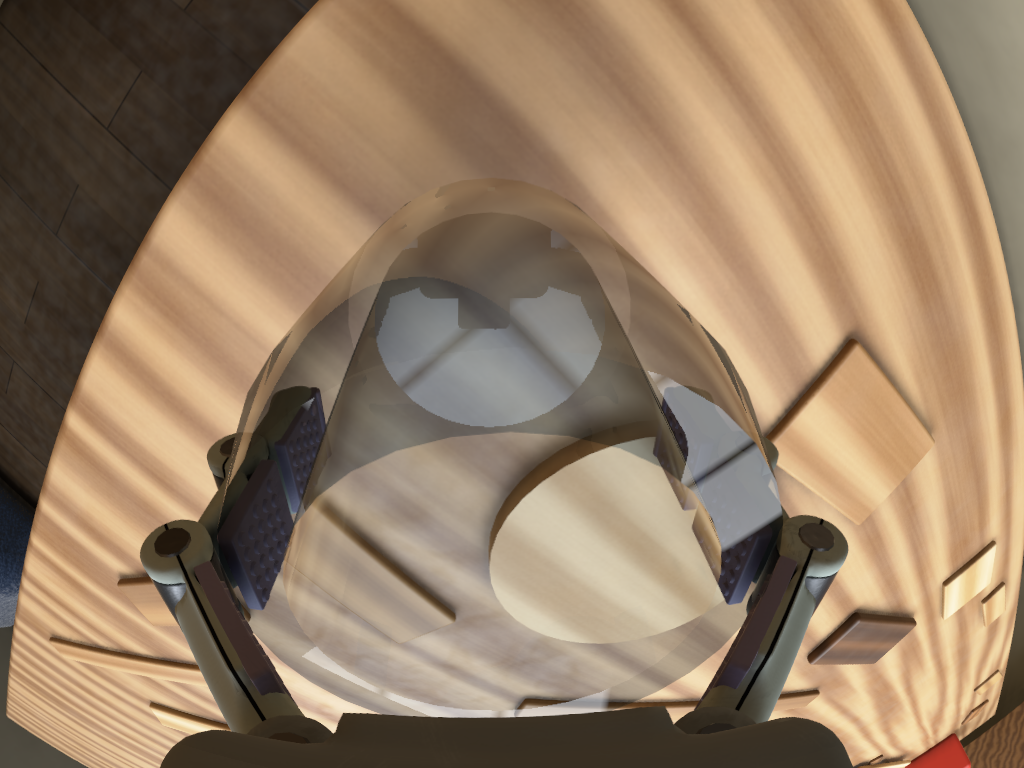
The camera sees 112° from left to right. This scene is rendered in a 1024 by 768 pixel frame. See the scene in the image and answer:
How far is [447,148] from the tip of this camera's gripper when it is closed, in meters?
0.112

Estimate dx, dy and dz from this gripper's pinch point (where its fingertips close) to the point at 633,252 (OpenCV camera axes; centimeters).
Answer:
(5.5, -6.7, 6.8)

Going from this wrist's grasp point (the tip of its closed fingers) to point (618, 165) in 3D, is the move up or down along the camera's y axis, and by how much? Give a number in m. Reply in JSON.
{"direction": "up", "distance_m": 0.099}

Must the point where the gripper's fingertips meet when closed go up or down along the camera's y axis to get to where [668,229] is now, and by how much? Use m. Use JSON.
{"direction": "up", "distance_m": 0.077}

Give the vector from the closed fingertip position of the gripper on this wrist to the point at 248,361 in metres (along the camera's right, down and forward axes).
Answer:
(-0.116, -0.023, 0.079)

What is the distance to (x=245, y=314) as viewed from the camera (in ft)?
0.681

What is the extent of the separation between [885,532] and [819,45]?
335 millimetres

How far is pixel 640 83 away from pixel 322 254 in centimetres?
14.3

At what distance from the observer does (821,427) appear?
24.9 cm

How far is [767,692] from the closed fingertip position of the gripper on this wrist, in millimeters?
94

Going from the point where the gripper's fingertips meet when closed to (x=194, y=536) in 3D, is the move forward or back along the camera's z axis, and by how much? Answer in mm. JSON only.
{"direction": "back", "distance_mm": 58}

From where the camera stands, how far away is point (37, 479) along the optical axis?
1.105 metres

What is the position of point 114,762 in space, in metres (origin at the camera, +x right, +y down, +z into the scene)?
(-0.669, 0.637, 0.529)

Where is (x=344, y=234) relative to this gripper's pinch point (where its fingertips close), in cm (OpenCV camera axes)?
(-6.2, -7.3, 5.6)

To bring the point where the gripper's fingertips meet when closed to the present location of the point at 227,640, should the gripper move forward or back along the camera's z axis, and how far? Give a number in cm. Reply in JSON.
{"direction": "back", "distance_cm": 7.5}

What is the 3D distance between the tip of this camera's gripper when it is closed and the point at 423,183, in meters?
0.107

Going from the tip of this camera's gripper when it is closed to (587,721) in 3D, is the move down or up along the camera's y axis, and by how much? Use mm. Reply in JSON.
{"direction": "down", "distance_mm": 24}

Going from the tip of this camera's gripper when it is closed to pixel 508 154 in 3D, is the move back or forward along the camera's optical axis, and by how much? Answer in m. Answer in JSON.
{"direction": "forward", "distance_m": 0.046}

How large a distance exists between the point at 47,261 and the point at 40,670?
2.962 ft

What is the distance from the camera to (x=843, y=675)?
0.437m
